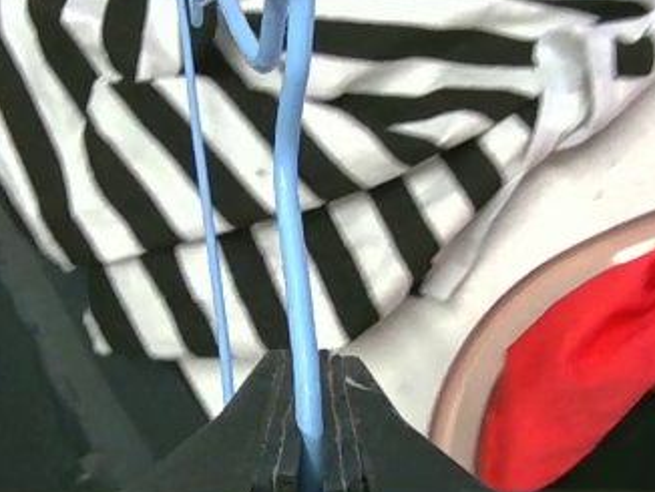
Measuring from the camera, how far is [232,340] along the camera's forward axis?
0.36m

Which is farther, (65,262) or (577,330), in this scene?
(65,262)

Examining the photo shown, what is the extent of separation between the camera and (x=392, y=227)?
1.172 ft

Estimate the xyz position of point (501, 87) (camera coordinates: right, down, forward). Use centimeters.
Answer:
(7.9, -7.2, 36.3)

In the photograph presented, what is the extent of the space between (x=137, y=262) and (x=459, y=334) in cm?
15.7

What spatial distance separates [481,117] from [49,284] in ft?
0.81

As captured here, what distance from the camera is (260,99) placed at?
0.34m

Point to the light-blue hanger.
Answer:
(292, 183)

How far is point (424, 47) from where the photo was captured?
374mm

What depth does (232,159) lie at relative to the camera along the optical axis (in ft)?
1.14

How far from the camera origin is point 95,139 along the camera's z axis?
0.36 m

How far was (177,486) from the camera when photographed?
8.1 centimetres

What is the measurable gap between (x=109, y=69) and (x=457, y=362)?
0.666 ft

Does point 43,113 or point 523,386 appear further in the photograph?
point 43,113

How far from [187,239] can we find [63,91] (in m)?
0.09

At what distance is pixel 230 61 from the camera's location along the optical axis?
385 millimetres

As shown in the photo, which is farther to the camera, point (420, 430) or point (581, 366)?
point (420, 430)

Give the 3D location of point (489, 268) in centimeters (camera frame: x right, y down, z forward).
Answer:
(7.8, 1.1, 38.4)
